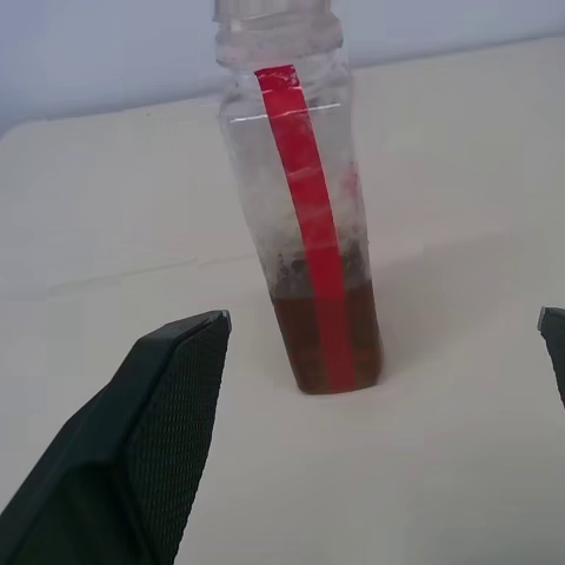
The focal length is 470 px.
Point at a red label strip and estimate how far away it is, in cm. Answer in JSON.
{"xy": [286, 108], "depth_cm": 15.0}
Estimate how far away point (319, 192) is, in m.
0.166
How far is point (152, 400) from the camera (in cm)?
6.5
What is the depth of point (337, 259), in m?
0.182
